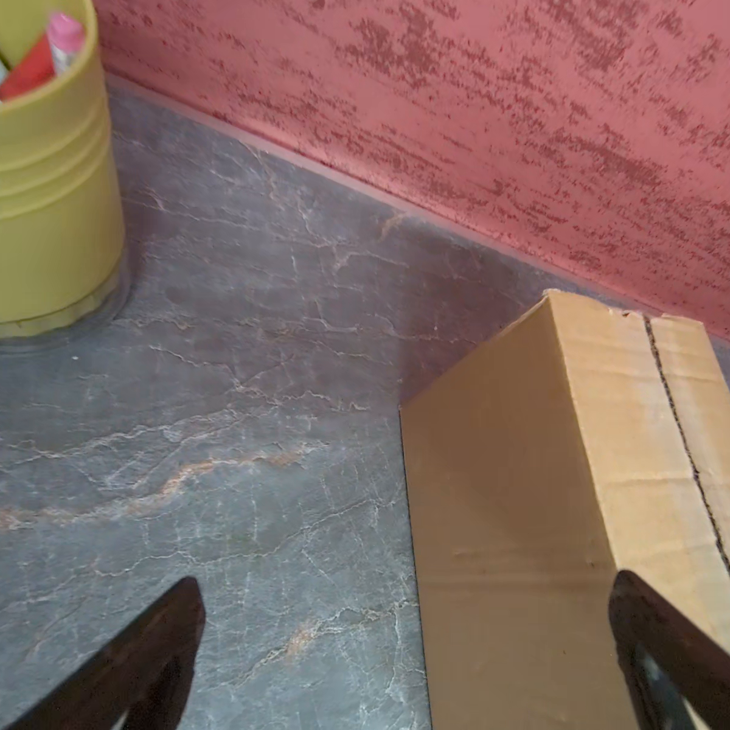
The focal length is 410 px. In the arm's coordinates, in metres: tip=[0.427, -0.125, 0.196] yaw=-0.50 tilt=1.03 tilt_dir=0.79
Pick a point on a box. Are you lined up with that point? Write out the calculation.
Box: pixel (583, 467)
Spot straight below the gripper: (269, 602)
Gap right in the image ≈ 0.090 m
Gap up in the image ≈ 0.044 m
Image right, in the arm's axes = (cos(yaw), sin(yaw)) = (cos(-0.50), sin(-0.50)) = (0.878, -0.479)
Image up, in the arm's axes = (-sin(yaw), cos(yaw)) = (0.479, 0.878)
Move = gap right · image right + gap up · image up = 0.090 · (0.878, -0.479) + 0.044 · (0.479, 0.878) = (0.100, -0.004) m
Goal = tip + move = (0.427, -0.125) + (0.100, -0.004) = (0.527, -0.129) m
Length of the move = √(0.100² + (-0.004)²) = 0.100 m
Lined up (within 0.02 m)? 0.100 ≥ 0.02, so no
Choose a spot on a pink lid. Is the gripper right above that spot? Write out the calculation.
Pink lid: pixel (64, 31)
Spot straight below the gripper: (269, 602)
Gap right in the image ≈ -0.124 m
Gap up in the image ≈ 0.173 m
Image right, in the arm's axes = (cos(yaw), sin(yaw)) = (cos(-0.50), sin(-0.50)) = (0.878, -0.479)
Image up, in the arm's axes = (-sin(yaw), cos(yaw)) = (0.479, 0.878)
Move = gap right · image right + gap up · image up = -0.124 · (0.878, -0.479) + 0.173 · (0.479, 0.878) = (-0.026, 0.211) m
Goal = tip + move = (0.427, -0.125) + (-0.026, 0.211) = (0.401, 0.086) m
Length of the move = √((-0.026)² + 0.211²) = 0.213 m
Lined up (within 0.02 m)? 0.213 ≥ 0.02, so no
